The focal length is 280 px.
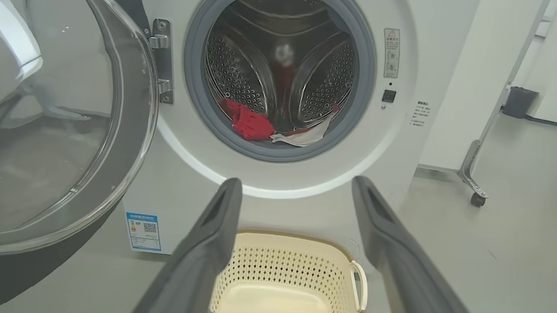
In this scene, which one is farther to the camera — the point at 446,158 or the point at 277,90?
the point at 446,158

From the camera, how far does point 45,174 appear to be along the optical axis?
29.5 centimetres

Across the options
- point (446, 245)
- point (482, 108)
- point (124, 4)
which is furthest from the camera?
point (482, 108)

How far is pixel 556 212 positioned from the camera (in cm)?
112.0

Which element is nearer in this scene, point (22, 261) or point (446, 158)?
point (22, 261)

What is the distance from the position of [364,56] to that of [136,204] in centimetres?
51.6

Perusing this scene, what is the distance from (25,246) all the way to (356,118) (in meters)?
0.46

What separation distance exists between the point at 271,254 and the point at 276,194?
141 mm

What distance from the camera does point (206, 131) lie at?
20.82 inches

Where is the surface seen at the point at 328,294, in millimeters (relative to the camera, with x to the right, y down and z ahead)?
(104, 289, 590)

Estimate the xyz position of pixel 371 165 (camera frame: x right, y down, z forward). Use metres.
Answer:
(0.171, 0.016, 0.517)

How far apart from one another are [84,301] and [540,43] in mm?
3457

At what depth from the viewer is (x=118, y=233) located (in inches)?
26.67

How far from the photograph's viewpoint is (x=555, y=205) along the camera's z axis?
3.828ft

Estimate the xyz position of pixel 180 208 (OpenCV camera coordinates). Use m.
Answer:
(-0.197, 0.104, 0.583)

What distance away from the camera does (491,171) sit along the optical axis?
1.41 m

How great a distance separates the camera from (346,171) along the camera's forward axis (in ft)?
1.76

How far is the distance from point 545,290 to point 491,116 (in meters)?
0.64

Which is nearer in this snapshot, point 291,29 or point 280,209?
point 280,209

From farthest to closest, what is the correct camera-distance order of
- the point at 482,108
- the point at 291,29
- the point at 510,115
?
the point at 510,115 → the point at 482,108 → the point at 291,29

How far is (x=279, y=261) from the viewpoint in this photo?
0.61 meters

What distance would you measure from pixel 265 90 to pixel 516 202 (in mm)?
1182

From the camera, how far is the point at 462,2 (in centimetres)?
39.5
